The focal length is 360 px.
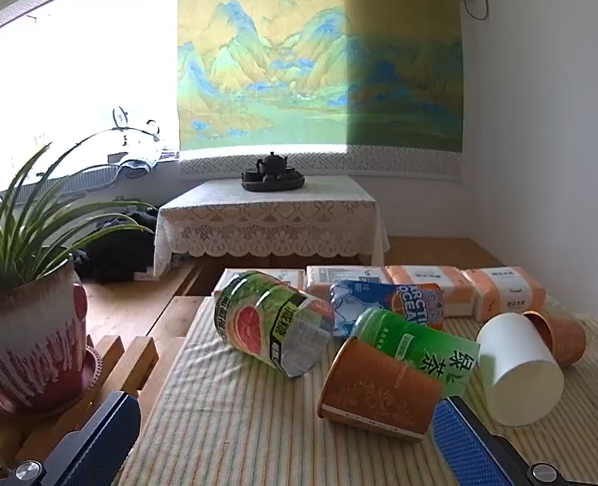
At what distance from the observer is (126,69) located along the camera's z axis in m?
2.16

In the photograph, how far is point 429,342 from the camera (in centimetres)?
29.1

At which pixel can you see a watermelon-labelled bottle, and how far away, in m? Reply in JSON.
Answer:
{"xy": [271, 320], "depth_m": 0.316}

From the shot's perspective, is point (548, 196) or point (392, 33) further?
point (392, 33)

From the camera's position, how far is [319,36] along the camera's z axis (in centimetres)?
155.6

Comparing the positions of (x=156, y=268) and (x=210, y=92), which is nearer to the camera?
(x=156, y=268)

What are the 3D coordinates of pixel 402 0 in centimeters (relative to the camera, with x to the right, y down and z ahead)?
(53.2, -127.4, 147.8)

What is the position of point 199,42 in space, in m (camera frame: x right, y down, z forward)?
(-0.487, -1.036, 1.560)

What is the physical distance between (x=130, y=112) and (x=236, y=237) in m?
1.79

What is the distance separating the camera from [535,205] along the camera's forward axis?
1.24 meters

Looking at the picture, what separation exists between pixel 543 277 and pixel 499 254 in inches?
14.44

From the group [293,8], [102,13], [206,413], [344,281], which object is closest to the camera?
[206,413]

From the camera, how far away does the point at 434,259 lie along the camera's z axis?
60.76 inches

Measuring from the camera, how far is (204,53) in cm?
157.9

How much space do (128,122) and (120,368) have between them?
2414 mm

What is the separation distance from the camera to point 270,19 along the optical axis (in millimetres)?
1527

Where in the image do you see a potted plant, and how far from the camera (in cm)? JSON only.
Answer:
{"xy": [19, 334], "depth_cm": 23.3}

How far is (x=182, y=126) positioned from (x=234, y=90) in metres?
0.33

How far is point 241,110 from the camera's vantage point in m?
1.68
